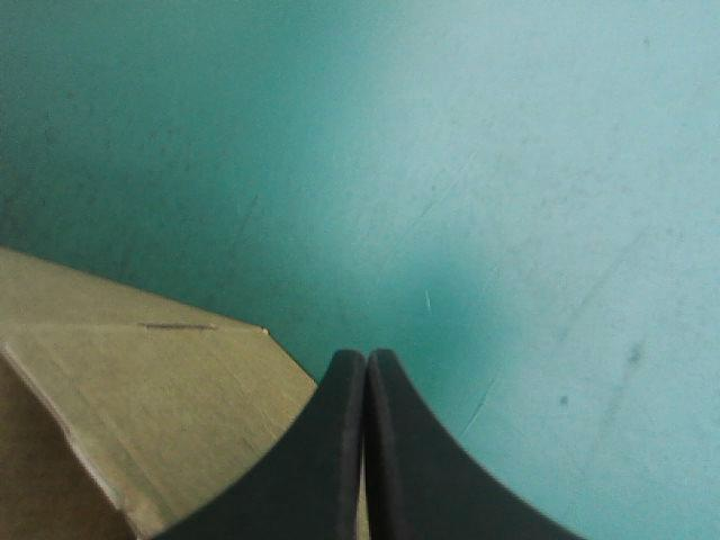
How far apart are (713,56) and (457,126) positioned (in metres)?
0.114

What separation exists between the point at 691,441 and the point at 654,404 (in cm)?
2.2

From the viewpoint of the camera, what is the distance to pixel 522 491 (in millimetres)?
256

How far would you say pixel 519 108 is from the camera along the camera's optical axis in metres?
0.258

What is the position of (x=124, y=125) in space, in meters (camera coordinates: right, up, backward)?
(-0.120, 0.061, -0.286)

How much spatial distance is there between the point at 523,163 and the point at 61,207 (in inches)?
9.19

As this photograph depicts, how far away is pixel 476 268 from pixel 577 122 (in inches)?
3.17

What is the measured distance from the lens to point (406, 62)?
0.873 ft

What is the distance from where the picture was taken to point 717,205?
24.5 centimetres

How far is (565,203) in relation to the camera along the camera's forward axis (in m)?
0.255

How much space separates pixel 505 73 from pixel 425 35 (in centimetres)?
4.2

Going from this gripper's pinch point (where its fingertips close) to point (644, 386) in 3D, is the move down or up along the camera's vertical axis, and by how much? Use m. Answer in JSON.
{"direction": "down", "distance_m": 0.031}

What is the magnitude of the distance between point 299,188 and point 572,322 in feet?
0.465

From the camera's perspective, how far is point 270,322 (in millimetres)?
274

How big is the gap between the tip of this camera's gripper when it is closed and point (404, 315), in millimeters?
144

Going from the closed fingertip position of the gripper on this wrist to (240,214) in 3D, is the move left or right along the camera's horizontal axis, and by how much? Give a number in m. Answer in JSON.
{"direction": "left", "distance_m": 0.060}

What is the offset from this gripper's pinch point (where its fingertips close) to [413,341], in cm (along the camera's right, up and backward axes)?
(2.5, -1.4, -14.2)

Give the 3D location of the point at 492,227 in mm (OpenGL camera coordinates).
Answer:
(62, 8, -259)

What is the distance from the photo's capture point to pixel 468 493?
0.069m

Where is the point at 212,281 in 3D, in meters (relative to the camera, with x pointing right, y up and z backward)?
(-0.073, -0.019, -0.279)

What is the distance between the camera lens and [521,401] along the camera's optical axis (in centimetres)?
25.6

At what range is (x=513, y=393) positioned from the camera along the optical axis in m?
0.257
